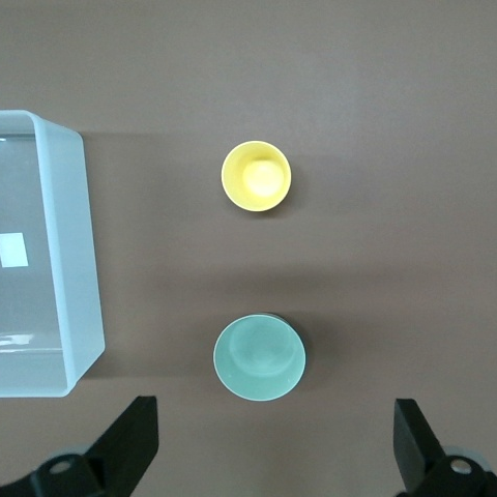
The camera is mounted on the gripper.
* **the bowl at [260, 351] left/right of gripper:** left
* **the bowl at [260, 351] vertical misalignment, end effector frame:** down 4.3 inches
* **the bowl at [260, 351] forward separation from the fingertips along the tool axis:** 15.3 inches
